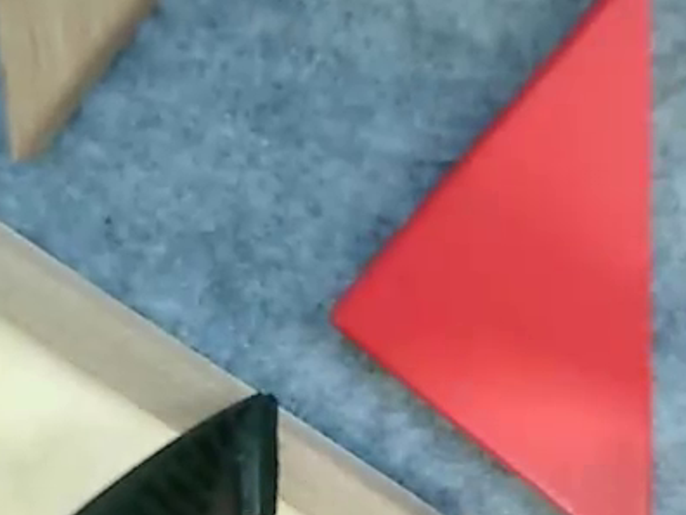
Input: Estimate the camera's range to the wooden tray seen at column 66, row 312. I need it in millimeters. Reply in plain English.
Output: Close to 121 mm.
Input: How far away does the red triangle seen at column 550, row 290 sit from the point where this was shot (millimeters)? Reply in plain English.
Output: The camera is 122 mm from the red triangle seen at column 550, row 290.
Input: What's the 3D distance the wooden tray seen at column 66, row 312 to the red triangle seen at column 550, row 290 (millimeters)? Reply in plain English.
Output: Estimated: 75 mm.
